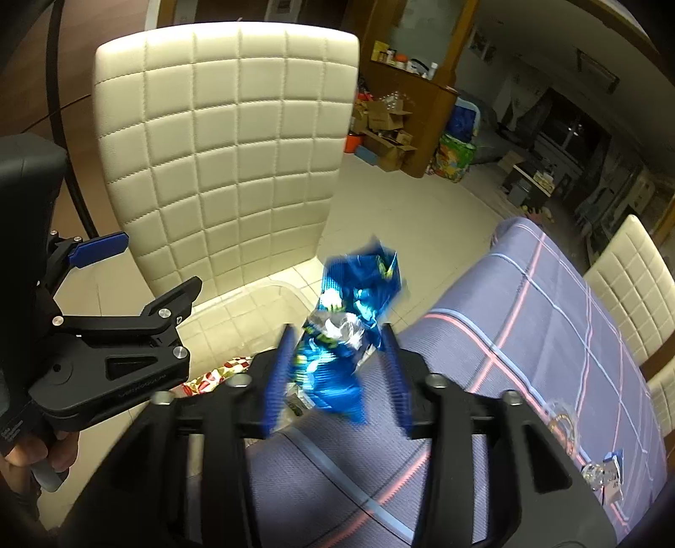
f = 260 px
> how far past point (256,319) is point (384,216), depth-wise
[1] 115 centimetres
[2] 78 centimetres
1
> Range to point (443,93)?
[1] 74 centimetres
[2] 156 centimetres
2
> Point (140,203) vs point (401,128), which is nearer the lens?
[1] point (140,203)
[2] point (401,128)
1
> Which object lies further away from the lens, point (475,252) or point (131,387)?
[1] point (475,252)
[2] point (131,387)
1
